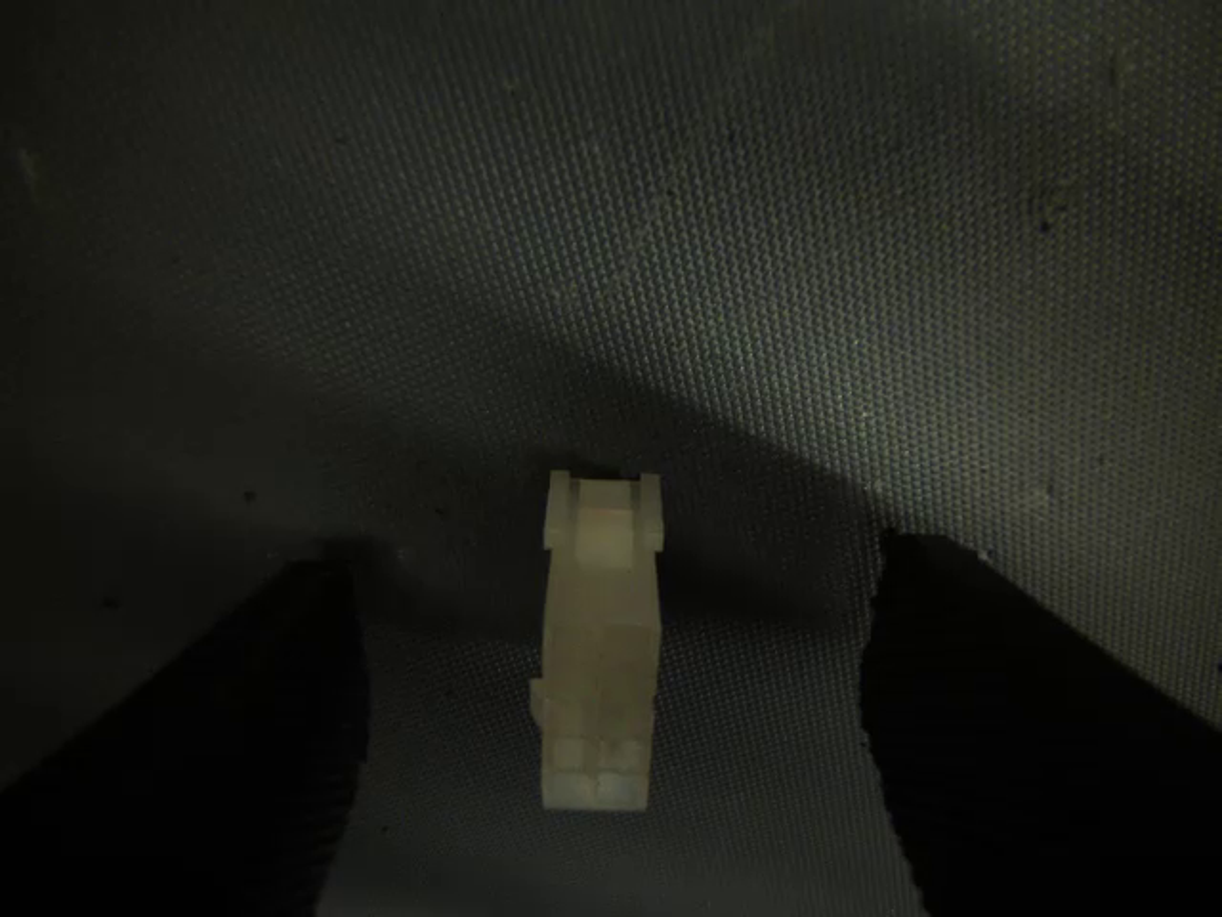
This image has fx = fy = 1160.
At its longest, the white terminal at <606, 648> measures roughly 3cm.
The camera is separated from the white terminal at <606, 648> by 10cm.
